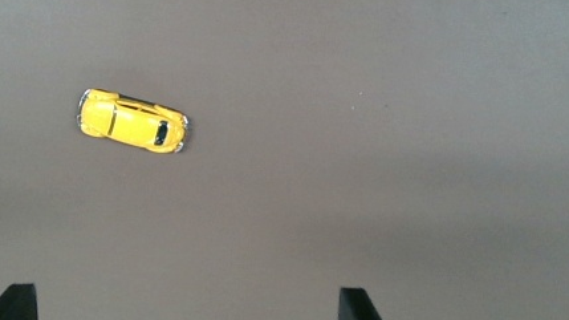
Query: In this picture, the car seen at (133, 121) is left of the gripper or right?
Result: Left
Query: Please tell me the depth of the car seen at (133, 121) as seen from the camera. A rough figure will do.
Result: 50 cm
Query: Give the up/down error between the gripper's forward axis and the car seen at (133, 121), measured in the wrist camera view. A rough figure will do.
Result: Up: 1 cm
